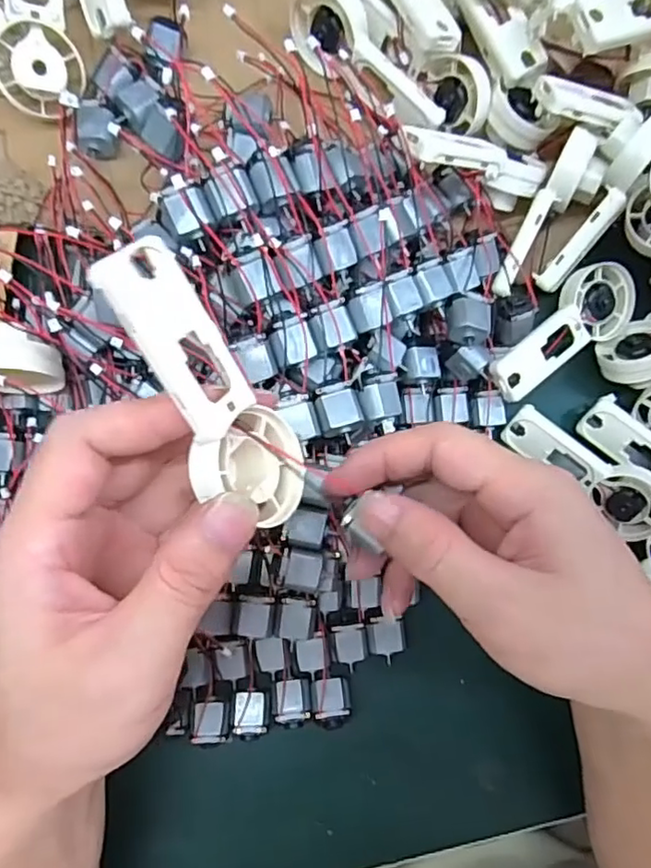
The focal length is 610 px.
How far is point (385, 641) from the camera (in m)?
0.311
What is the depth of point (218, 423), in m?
0.180
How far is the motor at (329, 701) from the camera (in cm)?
30.5
